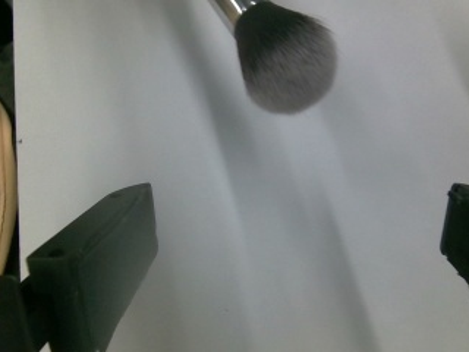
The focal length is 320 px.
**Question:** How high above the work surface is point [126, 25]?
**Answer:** Approximately 0.0 cm.

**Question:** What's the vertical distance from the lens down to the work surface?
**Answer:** Approximately 17.4 cm.

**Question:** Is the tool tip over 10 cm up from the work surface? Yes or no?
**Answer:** No.

